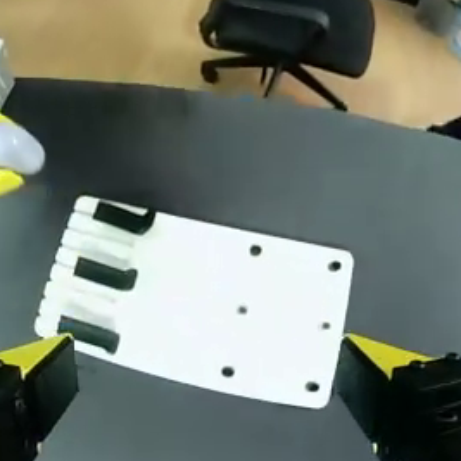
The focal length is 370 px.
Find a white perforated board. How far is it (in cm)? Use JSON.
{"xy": [230, 311], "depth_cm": 33.6}
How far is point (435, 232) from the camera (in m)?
0.37
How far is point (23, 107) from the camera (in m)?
0.45
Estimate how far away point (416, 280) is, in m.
0.35
